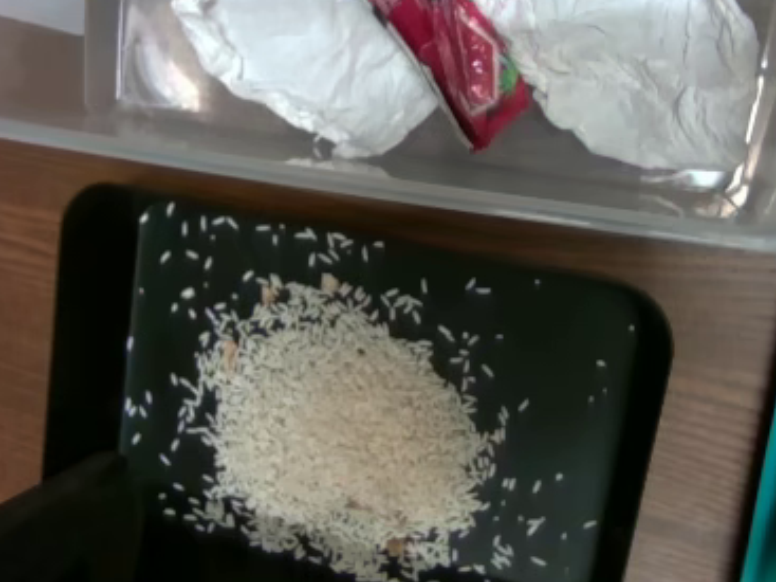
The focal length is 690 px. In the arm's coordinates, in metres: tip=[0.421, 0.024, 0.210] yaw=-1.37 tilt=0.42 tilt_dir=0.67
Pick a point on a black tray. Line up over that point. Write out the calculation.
Black tray: pixel (576, 320)
Spot straight below the gripper: (564, 290)
Gap right in the picture ≈ 0.006 m
Gap up in the picture ≈ -0.012 m
Picture right, in the arm's axes = (cos(yaw), sin(yaw)) = (cos(-1.37), sin(-1.37)) = (0.199, -0.980)
Picture up, in the arm's axes = (-sin(yaw), cos(yaw)) = (0.980, 0.199)
Move = gap right × picture right + gap up × picture up = 0.006 × (0.199, -0.980) + (-0.012) × (0.980, 0.199) = (-0.011, -0.008) m
Goal = tip + move = (0.421, 0.024) + (-0.011, -0.008) = (0.410, 0.016) m
Length of the move = √((-0.011)² + (-0.008)²) = 0.014 m
Lined up to begin with (within 0.02 m)? 0.014 < 0.02, so yes
